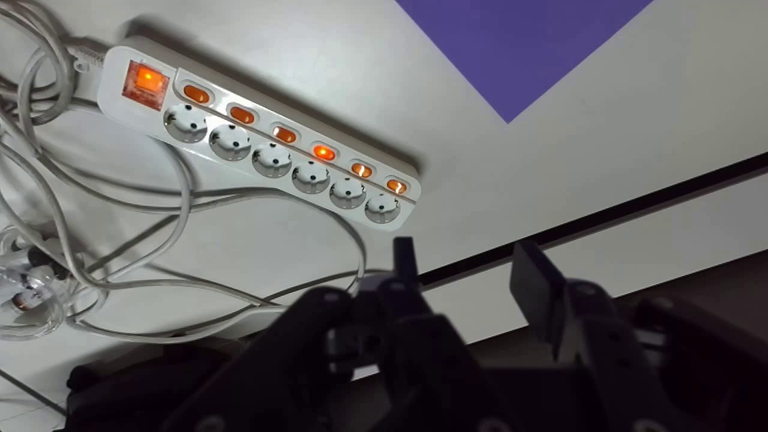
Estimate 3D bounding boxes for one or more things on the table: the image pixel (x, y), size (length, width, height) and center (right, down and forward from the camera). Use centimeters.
- white power strip: [146, 86]; [30.7, 8.1, 3.9]; [-10.7, -7.5, 44.4] cm

